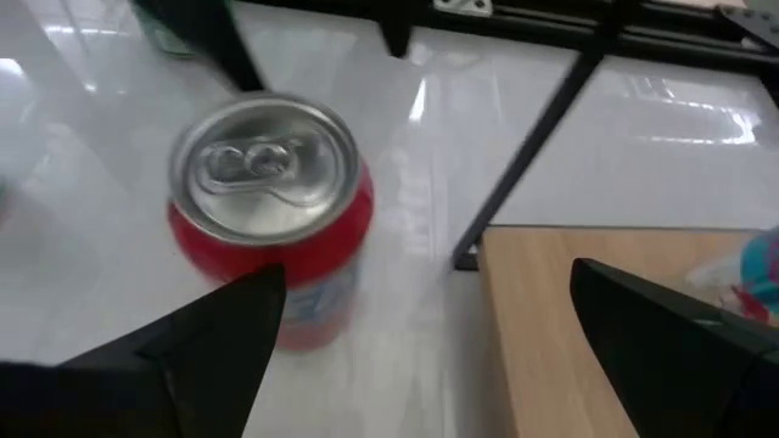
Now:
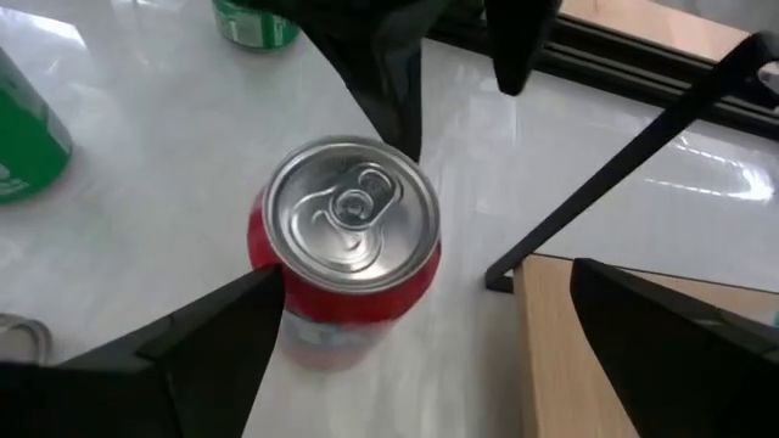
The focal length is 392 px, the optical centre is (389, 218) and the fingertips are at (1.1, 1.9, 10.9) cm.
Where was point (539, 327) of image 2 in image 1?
[506, 304]
